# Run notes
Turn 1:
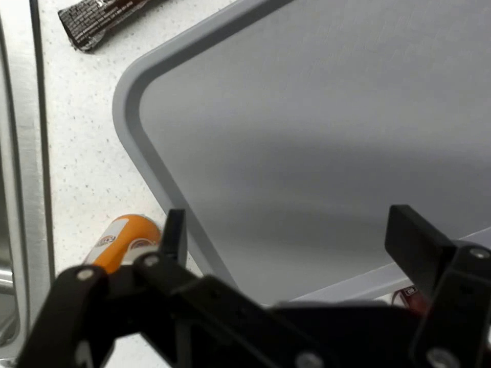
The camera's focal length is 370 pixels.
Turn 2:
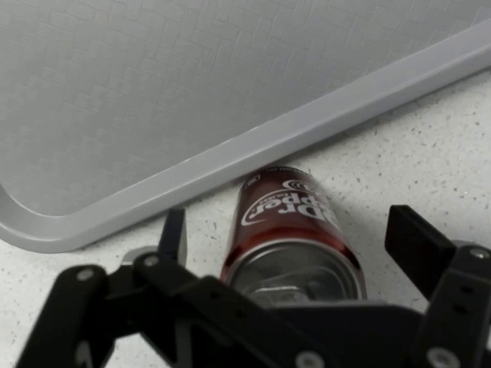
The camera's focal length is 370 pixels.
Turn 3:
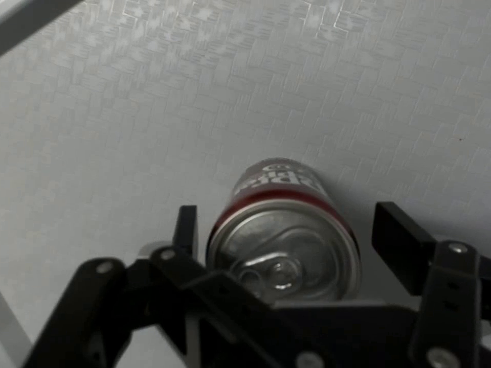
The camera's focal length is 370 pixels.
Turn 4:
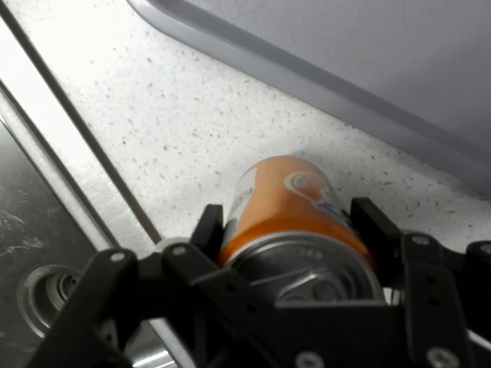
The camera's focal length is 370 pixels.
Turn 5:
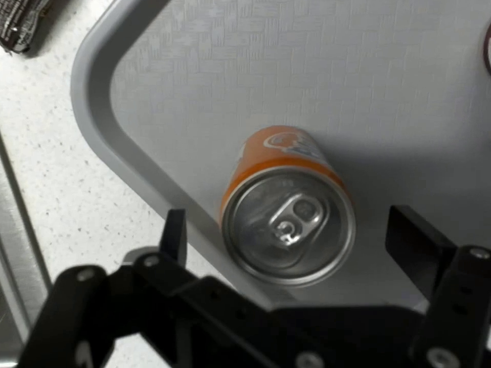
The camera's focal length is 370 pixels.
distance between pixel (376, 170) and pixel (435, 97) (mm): 55
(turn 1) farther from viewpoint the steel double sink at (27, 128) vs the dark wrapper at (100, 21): steel double sink
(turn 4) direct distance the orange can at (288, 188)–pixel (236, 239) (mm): 36
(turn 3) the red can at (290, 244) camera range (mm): 135
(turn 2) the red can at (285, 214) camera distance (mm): 153
